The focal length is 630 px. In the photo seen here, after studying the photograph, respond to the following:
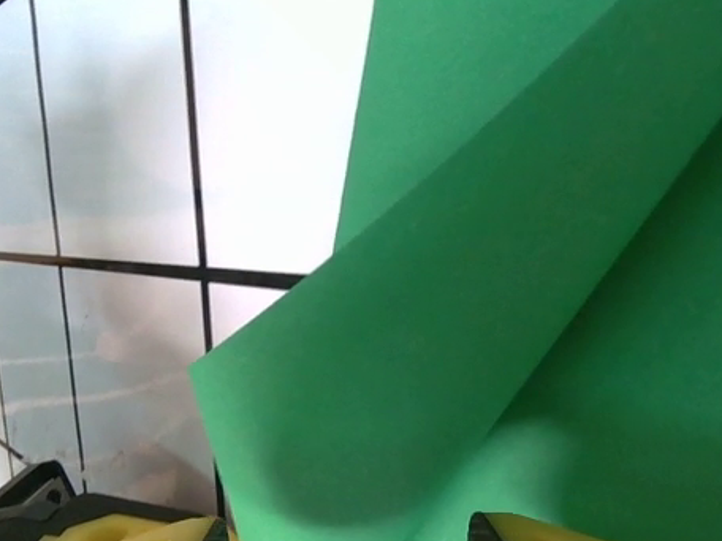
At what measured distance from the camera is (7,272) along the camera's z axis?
0.904ft

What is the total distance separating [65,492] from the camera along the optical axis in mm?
192

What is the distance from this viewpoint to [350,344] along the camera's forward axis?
0.076m

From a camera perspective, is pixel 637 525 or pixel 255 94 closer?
pixel 637 525

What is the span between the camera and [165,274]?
0.175 meters

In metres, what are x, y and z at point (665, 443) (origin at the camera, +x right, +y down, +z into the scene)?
(0.037, 0.021, 0.076)

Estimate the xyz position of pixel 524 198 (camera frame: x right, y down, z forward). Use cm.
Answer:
(1.7, -0.7, 6.6)

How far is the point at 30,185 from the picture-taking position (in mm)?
242

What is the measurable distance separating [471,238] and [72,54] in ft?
0.602

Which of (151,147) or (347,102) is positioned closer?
(347,102)

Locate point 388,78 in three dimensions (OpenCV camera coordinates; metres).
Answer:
(0.005, -0.034, 0.113)

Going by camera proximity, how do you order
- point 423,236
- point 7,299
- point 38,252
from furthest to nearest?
point 7,299 > point 38,252 > point 423,236

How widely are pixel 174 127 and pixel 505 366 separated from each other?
120 mm

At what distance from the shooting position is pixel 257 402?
82mm

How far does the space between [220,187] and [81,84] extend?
0.083 metres

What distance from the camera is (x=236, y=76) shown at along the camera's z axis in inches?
5.67

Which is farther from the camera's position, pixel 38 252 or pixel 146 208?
pixel 38 252

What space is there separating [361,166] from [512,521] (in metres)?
0.068

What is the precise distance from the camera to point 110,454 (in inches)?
8.58

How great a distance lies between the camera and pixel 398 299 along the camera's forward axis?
0.238ft

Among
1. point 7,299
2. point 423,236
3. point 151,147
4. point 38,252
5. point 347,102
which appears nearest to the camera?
point 423,236

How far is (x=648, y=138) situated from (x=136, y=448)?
0.187 meters
